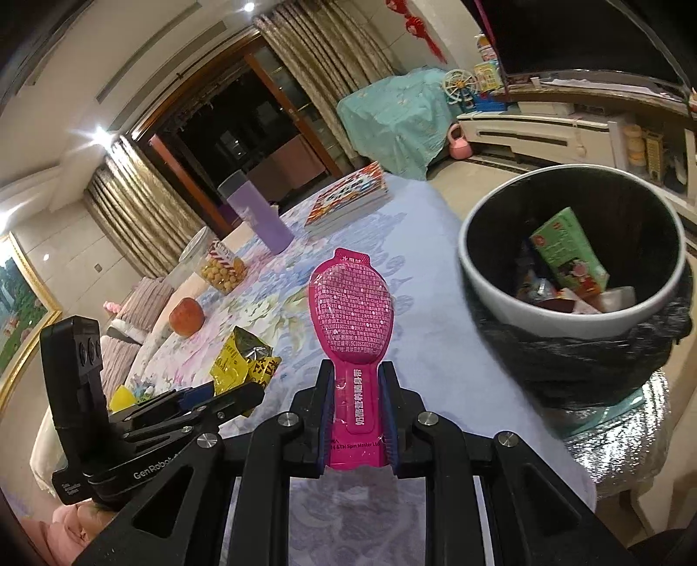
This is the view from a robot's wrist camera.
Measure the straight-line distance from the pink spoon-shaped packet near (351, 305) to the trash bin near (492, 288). 91 mm
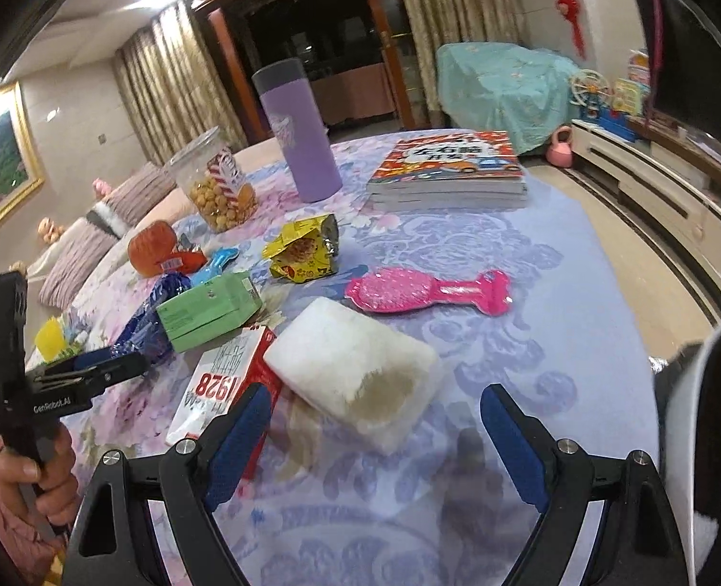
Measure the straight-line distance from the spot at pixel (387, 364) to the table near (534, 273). 126 mm
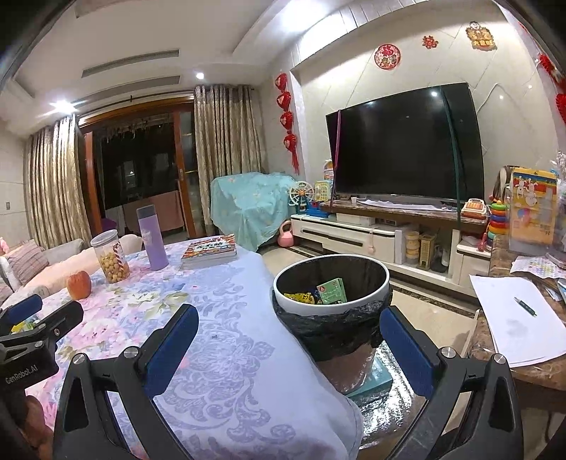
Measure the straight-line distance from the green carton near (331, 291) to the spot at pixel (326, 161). 1868 mm
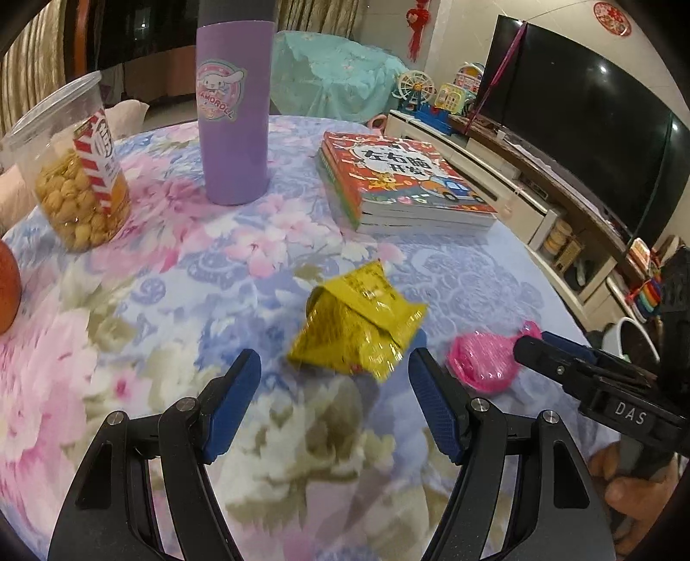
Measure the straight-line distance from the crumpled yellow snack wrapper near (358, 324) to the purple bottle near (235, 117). 174 mm
